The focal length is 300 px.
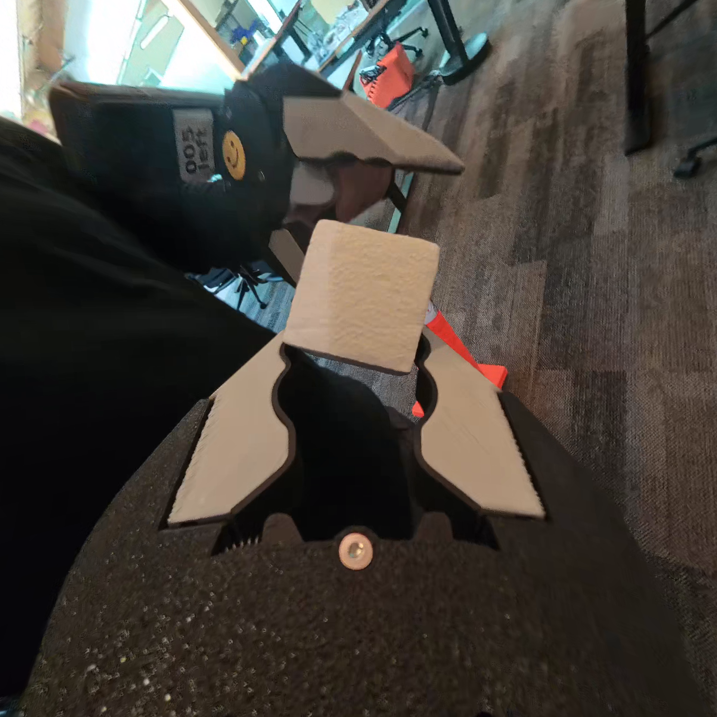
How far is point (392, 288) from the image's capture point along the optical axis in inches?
4.28

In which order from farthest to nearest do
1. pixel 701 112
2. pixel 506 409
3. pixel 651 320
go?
1. pixel 701 112
2. pixel 651 320
3. pixel 506 409

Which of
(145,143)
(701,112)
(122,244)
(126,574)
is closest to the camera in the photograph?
(126,574)

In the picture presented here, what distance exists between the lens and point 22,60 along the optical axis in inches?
170.28

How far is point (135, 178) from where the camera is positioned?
0.16 m

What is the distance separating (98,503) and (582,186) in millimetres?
1796

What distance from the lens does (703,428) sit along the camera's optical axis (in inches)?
31.15

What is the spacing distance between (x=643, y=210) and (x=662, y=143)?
12.59 inches

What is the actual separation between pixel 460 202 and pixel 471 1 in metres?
2.74

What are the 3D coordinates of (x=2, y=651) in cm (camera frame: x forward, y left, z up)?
(15.0, 17.7, -14.6)

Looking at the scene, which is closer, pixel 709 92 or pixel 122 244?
pixel 122 244

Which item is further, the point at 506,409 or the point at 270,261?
the point at 270,261

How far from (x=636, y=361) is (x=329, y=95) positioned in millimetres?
1197

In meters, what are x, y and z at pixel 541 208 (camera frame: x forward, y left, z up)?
(1.389, -0.846, 0.694)

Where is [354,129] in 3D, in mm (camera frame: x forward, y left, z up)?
(134, 2, 102)

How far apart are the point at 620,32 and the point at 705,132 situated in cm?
96.0

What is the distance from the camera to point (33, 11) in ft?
13.34

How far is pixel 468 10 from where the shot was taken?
2777mm

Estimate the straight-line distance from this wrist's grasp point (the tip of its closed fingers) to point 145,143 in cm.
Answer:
14.9

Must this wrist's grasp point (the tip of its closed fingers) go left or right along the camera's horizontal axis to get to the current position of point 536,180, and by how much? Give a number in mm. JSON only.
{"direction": "right", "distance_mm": 874}

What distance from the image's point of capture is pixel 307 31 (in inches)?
110.74

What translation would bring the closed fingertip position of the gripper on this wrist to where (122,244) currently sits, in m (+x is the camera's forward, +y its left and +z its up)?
(0.099, 0.197, 0.081)

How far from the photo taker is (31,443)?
0.16 metres

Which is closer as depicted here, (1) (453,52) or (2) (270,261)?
(2) (270,261)

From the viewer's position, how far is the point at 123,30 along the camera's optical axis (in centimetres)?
422.5

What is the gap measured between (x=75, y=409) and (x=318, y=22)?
3.94 meters

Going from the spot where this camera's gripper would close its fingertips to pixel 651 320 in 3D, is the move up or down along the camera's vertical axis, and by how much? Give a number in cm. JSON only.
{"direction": "up", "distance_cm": 10.8}
